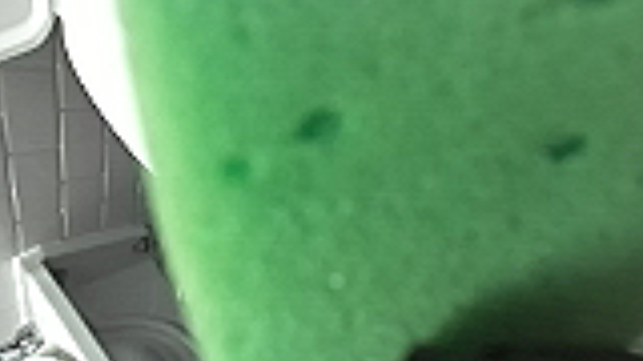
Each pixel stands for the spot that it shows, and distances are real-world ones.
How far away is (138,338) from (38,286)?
0.228 m

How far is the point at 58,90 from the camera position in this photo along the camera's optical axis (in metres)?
0.592

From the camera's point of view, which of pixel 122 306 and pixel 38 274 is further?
pixel 122 306

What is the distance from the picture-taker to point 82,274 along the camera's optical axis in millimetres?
806

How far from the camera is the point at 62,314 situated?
636 millimetres

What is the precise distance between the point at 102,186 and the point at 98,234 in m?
0.138

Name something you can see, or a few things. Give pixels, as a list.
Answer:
- sponge (387, 174)
- toilet (94, 82)

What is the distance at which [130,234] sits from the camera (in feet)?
2.841

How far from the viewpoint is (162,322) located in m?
0.823

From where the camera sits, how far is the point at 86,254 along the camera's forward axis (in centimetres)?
78.5

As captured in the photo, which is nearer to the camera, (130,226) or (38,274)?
(38,274)

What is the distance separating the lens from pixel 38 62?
55.0 centimetres

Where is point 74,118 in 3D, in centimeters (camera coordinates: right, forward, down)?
(-46.0, 63.8, -11.6)

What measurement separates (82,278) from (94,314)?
0.091 metres

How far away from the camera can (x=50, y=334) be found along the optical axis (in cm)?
68.7

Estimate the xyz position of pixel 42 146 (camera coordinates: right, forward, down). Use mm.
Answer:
(-508, 621, -62)

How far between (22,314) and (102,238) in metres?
0.240
